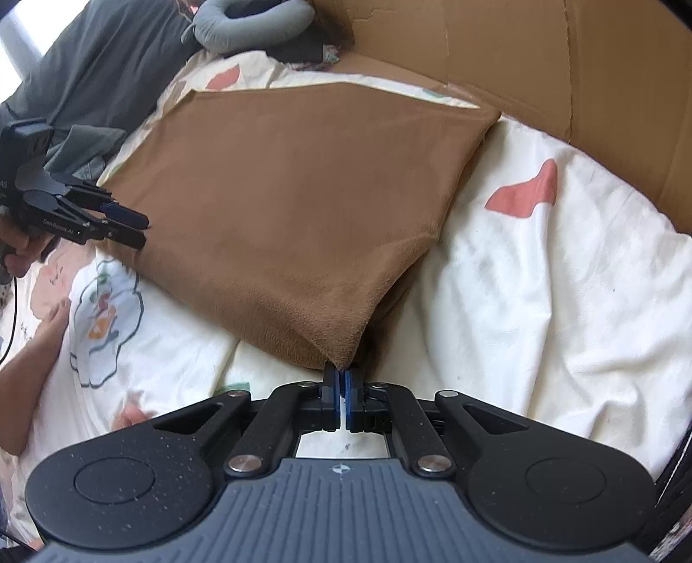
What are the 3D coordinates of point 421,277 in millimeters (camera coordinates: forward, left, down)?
(211, -54, -13)

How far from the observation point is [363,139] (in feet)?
0.942

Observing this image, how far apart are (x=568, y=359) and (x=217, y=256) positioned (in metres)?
0.262

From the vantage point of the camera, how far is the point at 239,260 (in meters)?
0.237

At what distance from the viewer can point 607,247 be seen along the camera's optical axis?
0.562 feet

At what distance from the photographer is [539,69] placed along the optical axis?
0.215m

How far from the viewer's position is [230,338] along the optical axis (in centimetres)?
22.2

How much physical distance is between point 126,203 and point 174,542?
0.486 metres

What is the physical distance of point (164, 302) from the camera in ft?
0.865

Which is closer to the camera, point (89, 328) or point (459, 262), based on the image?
point (459, 262)

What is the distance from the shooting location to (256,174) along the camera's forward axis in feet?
0.980

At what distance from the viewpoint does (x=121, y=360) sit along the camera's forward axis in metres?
0.237

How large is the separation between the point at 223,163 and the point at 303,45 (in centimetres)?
38.7

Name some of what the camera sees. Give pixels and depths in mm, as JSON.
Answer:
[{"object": "white bedsheet", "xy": [540, 277], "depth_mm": 174}]

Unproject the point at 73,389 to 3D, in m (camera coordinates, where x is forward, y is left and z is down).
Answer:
(0.240, 0.281, 0.098)

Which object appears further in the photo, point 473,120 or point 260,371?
point 473,120

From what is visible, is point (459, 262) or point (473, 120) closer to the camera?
point (459, 262)

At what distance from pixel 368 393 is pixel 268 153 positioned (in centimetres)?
29.3
